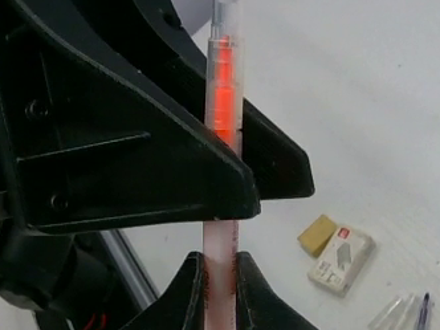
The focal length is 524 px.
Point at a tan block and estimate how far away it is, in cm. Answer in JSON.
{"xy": [320, 235], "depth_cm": 44.3}
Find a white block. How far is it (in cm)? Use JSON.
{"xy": [346, 260], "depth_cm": 41.6}
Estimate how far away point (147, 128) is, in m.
0.14
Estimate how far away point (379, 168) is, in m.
0.46
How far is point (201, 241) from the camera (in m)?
0.52
